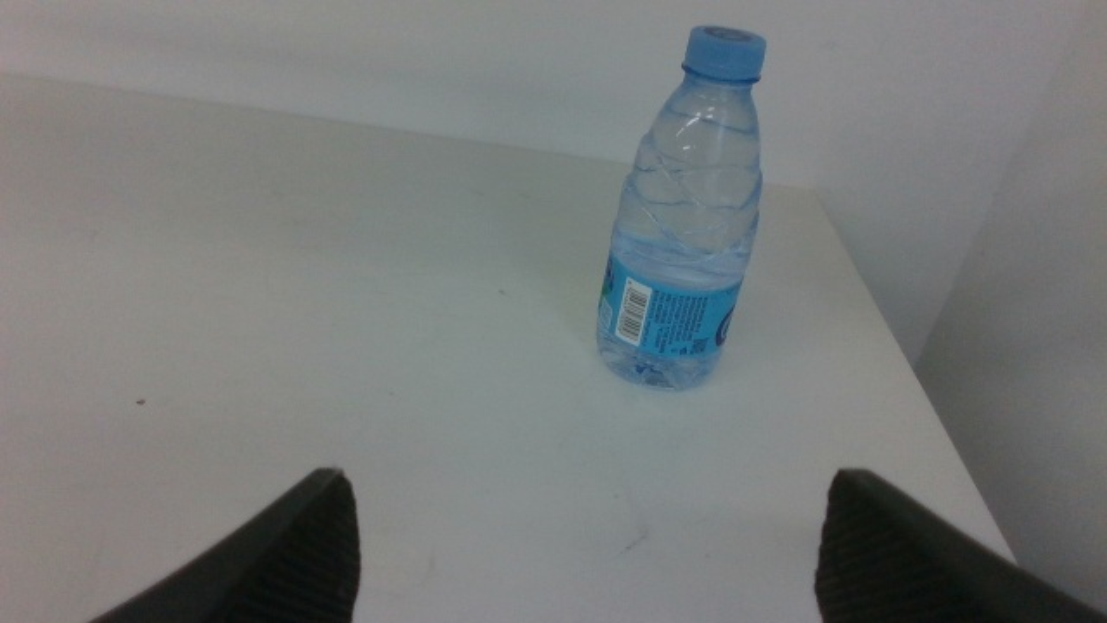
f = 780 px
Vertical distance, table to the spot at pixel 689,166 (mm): 116
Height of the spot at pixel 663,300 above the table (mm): 55
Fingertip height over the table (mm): 149
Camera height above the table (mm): 239
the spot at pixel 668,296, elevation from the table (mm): 58
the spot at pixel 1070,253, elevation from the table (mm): 32
